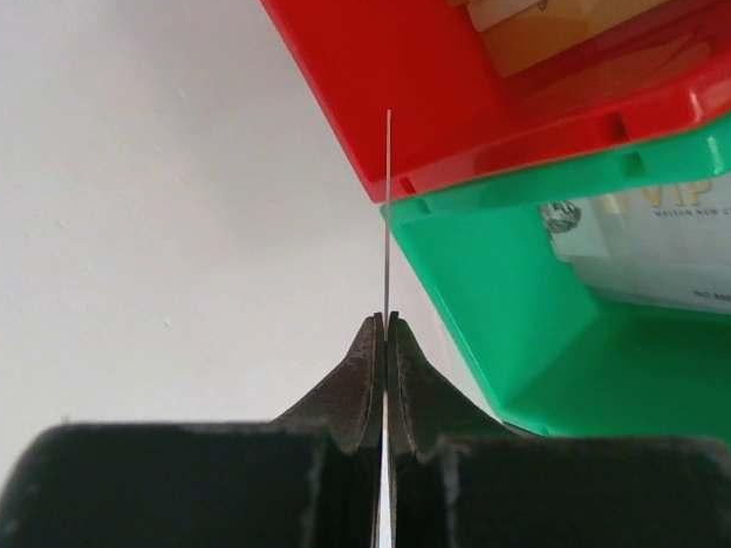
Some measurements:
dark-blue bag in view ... nope
camera depth of point (316, 175) ... 12.2 inches
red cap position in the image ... not in the image
the red bin at (418, 64) camera depth ... 8.3 inches
